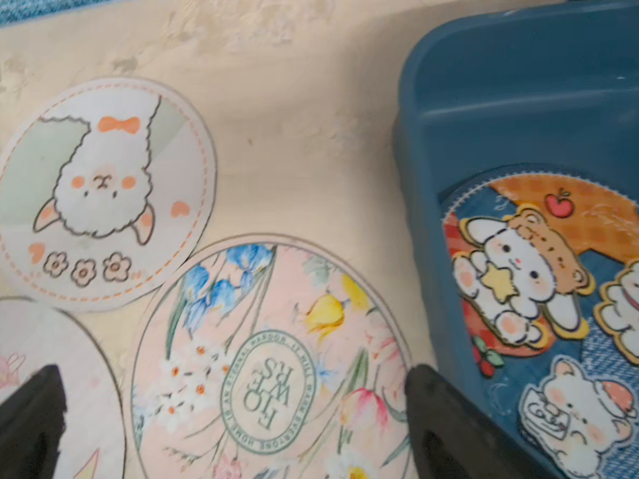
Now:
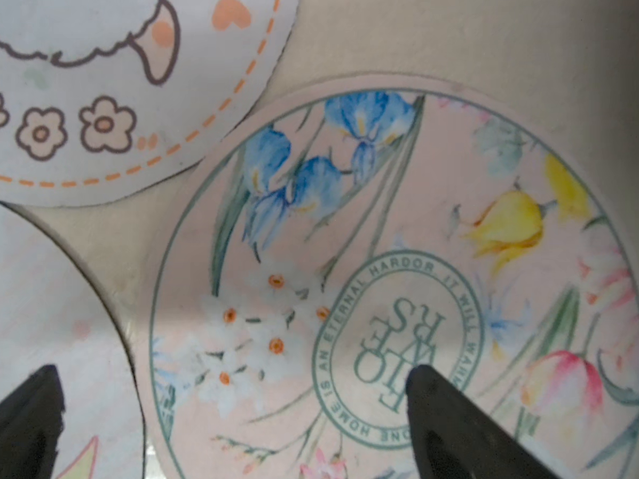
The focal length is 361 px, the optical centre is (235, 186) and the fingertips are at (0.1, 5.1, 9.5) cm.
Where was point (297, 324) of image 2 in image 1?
[212, 375]
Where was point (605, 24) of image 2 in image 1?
[368, 204]
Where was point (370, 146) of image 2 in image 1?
[249, 273]
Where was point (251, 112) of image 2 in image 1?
[188, 258]
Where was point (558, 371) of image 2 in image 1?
[360, 401]
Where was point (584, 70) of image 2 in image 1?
[359, 227]
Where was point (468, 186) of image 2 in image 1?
[301, 292]
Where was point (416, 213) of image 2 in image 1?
[275, 308]
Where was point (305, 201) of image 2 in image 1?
[216, 304]
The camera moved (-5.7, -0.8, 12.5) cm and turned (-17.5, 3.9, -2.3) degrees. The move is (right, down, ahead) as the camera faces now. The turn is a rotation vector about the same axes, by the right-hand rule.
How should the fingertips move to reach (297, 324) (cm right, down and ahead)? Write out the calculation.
Same point in image 1: (212, 375)
Lens distortion: small
With the camera's turn undone = (212, 375) rotated by (17.5, -3.9, 2.3) degrees = (186, 250)
Disparity in x = 186 - 297 = -111 px
Pixels from centre = 186 - 235 = -49 px
Depth = (focal length × move right - pixels from centre × move ahead) / disparity = (361 × (-5.7) - (-49) × 12.5) / (-111) = (-2057.7 - (-612.5)) / (-111) = -1445.2 / (-111) = 13.0 cm
Right of the camera ≈ 2.3 cm
Down from the camera ≈ 4.7 cm
From the fingertips = (right, down, depth) - fingertips = (2.3, 4.7, 13.0) - (0.1, 5.1, 9.5) = (2.2, -0.4, 3.5) cm
Between the fingers? no
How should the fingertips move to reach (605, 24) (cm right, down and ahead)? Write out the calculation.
Same point in image 1: (368, 204)
Lens distortion: small
With the camera's turn undone = (368, 204) rotated by (17.5, -3.9, 2.3) degrees = (345, 98)
Disparity in x = 345 - 605 = -260 px
Pixels from centre = 345 - 235 = 110 px
Depth = (focal length × move right - pixels from centre × move ahead) / disparity = (361 × (-5.7) - 110 × 12.5) / (-260) = (-2057.7 - 1375) / (-260) = -3432.7 / (-260) = 13.2 cm
Right of the camera ≈ 13.6 cm
Down from the camera ≈ -5.5 cm
From the fingertips = (right, down, depth) - fingertips = (13.6, -5.5, 13.2) - (0.1, 5.1, 9.5) = (13.5, -10.6, 3.7) cm
Between the fingers? no
